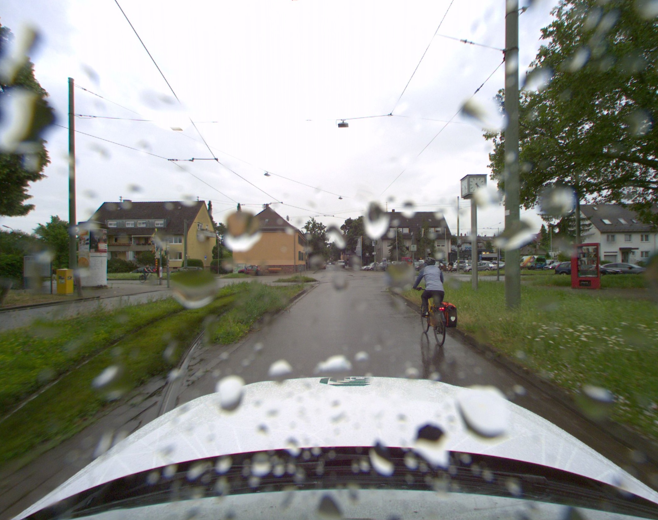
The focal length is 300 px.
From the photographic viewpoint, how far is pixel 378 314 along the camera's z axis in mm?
9062

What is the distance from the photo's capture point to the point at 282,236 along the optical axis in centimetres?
4860

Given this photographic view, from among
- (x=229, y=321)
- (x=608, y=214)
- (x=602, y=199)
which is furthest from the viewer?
(x=608, y=214)

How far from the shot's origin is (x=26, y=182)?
14.2m

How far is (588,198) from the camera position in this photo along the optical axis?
19.1m

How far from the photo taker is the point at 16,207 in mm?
13586

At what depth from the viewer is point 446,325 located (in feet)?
17.2

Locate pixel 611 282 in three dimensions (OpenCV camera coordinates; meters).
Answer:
(14.41, 1.15, 14.93)

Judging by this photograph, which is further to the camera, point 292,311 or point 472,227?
point 472,227

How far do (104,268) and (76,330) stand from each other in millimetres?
16047

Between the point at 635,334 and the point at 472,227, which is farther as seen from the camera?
the point at 472,227

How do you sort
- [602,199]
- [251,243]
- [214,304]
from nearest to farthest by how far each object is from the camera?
1. [214,304]
2. [602,199]
3. [251,243]

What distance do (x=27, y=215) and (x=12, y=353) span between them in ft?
45.0

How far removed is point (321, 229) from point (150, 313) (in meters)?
64.6

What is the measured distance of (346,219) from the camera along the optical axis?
73.7 meters

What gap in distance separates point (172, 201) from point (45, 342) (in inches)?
2364

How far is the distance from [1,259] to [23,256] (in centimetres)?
119

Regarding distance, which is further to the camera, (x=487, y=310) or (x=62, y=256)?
(x=62, y=256)

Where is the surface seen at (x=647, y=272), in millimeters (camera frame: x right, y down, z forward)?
(20678, 766, 18920)

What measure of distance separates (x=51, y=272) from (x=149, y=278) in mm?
14409

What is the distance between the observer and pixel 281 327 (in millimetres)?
7277

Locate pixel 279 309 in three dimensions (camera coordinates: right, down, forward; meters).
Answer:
(-1.57, 1.58, 9.77)

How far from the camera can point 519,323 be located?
17.4 feet
